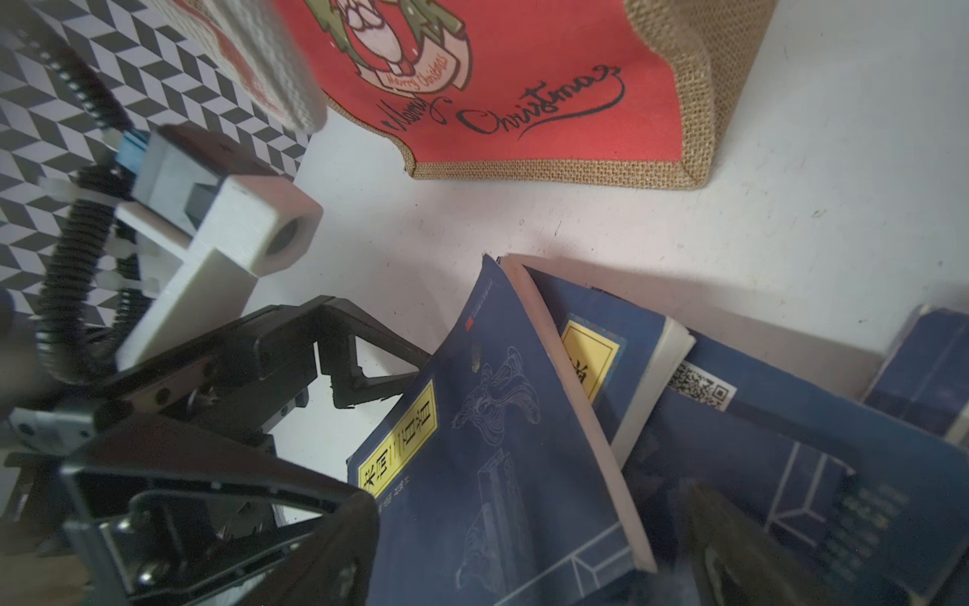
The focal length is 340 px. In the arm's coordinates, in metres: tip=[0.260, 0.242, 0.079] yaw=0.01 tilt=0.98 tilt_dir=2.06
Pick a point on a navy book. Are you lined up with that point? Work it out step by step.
Navy book: at (886, 556)
Going straight down, the gripper lands at: (540, 500)
Offset right in the image ≈ 0.080 m
Offset up in the image ≈ -0.006 m
Image right, in the arm's axes = (cos(yaw), sin(yaw)) = (cos(0.01), sin(0.01)) = (1.000, 0.010)
Image up, in the arm's axes = (-sin(yaw), cos(yaw)) = (-0.010, 1.000)
Move = offset right × image right + offset up × image up = 0.080 × (1.000, 0.010) + (-0.006) × (-0.010, 1.000) = (0.080, -0.005) m
Target = tip + move = (0.260, 0.242) + (0.080, -0.005) = (0.340, 0.237) m
Distance to move = √(0.080² + (-0.005)²) = 0.080 m
Lined up (within 0.02 m)? 0.080 ≥ 0.02, so no
